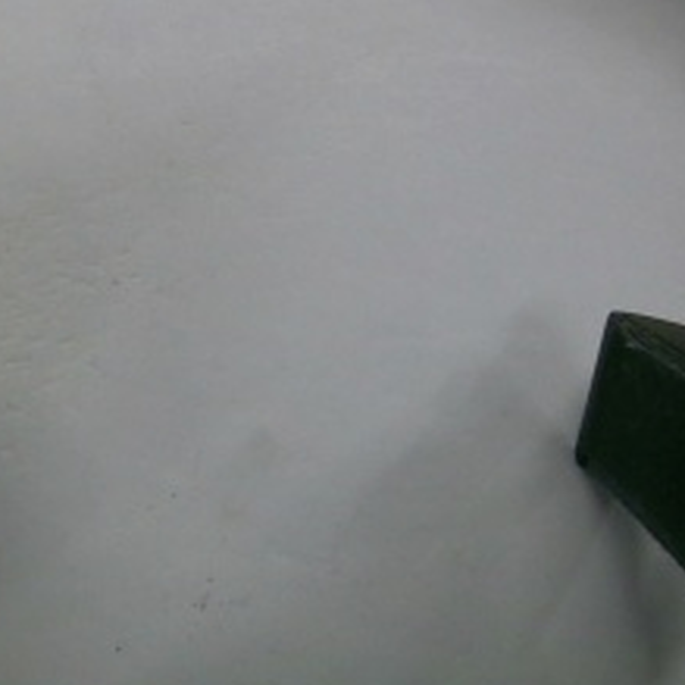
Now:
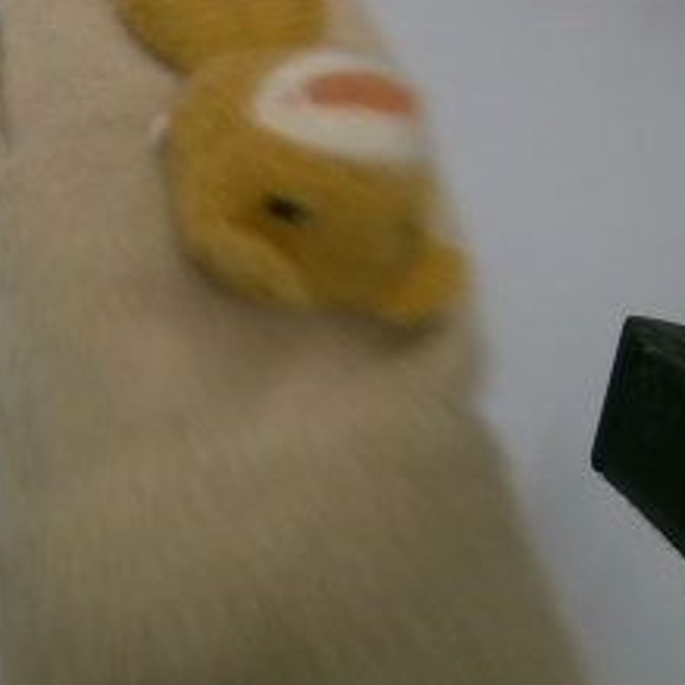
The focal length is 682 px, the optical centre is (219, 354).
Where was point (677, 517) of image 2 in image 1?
on the gripper
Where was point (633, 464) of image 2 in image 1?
on the gripper
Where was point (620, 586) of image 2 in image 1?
out of view
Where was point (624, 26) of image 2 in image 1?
out of view
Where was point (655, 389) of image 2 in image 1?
on the gripper
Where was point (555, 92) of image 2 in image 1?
out of view
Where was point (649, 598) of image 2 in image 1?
out of view
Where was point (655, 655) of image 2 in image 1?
out of view
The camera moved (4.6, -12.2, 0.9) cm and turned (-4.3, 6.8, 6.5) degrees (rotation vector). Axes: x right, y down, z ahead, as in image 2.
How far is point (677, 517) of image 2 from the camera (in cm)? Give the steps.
Match in image 1: it moves with the camera, so can't triangulate
Depth ≈ 7.1 cm
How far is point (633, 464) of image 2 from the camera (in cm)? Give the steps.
Match in image 1: it moves with the camera, so can't triangulate
Depth ≈ 7.7 cm
